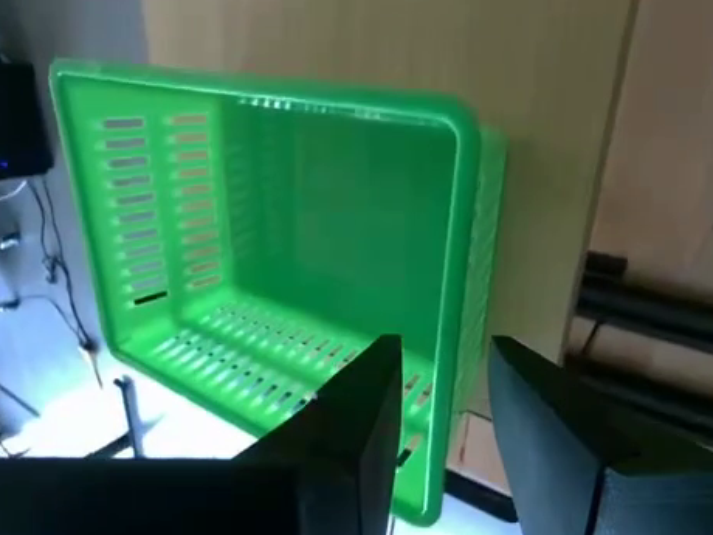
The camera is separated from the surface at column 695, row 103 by 22.9cm.
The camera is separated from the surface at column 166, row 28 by 21.9cm.
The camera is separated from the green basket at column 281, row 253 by 22.1cm.
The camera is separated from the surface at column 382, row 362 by 8.9cm.
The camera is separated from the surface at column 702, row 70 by 22.4cm.
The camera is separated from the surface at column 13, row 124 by 235.3cm.
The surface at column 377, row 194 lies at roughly 18.0cm from the camera.
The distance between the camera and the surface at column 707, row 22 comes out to 21.8cm.
